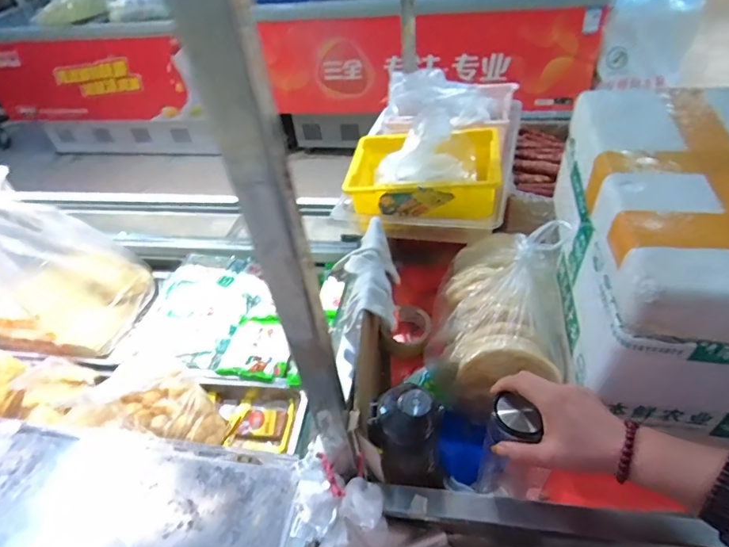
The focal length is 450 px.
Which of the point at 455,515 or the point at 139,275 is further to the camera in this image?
the point at 139,275

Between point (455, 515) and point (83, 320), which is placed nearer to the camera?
point (455, 515)

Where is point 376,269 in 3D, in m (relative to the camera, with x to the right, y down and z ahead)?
(0.019, -0.007, 0.689)

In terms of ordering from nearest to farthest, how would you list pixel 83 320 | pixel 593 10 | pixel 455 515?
1. pixel 455 515
2. pixel 83 320
3. pixel 593 10

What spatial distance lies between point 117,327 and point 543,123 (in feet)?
4.139

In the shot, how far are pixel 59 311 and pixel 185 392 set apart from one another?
48.5 centimetres

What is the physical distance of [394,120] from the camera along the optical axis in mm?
1046

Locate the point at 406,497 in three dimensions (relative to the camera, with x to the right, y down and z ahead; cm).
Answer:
(5.1, 26.7, 54.2)

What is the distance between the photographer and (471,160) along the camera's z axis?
93.4 centimetres

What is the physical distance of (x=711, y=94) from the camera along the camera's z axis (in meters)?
0.654

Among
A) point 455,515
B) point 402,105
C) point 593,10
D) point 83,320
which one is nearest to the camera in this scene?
point 455,515

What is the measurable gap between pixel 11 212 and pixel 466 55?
7.063 feet

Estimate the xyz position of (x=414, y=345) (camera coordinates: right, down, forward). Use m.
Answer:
(0.091, 0.130, 0.820)

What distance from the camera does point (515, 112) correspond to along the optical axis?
112.1cm

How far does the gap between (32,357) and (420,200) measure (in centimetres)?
103.8

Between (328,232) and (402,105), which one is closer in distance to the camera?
(402,105)

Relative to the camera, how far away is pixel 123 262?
4.157 feet

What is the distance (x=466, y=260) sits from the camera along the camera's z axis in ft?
2.700

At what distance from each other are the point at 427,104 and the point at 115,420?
3.035ft

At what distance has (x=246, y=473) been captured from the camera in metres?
0.654

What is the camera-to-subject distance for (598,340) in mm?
538

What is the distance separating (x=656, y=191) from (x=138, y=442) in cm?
79.9

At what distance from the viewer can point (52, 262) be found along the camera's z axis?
1.147 m
